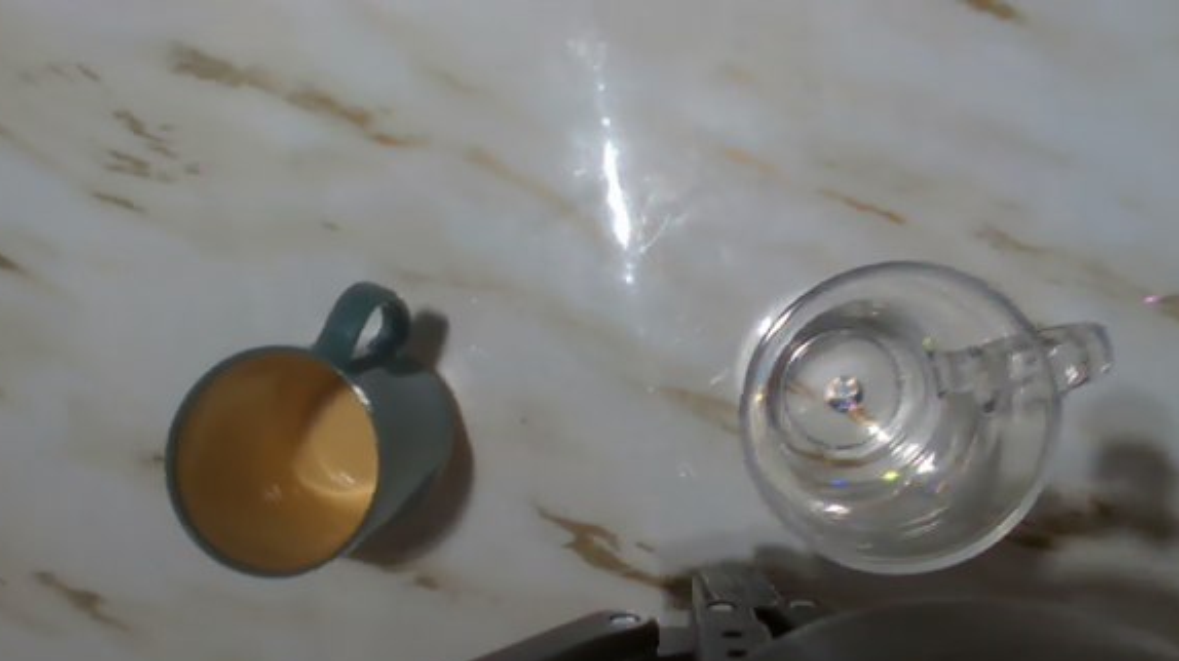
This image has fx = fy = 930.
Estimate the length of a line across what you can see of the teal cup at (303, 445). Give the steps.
Real size ≈ 12.0 cm
Endpoints: (178, 519), (431, 372)
Size in the image = √((431 - 178)² + (519 - 372)²) = 293 px
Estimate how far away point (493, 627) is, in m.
0.435
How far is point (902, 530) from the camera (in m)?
0.325
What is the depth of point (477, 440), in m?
0.431
